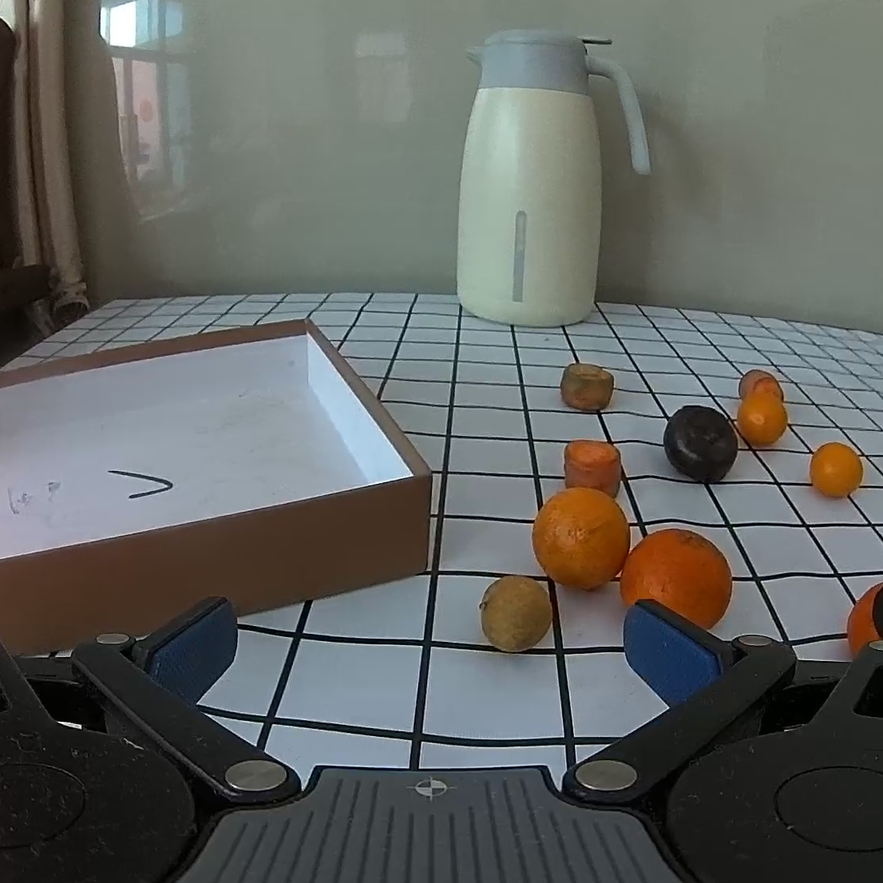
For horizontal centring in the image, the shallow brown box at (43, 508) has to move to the right.
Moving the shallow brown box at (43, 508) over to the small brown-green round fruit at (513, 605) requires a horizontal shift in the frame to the right.
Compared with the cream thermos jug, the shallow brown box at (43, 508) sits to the left in the photo.
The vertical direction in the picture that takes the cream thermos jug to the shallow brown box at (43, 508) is down.
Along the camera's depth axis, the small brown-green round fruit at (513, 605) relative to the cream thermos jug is closer.
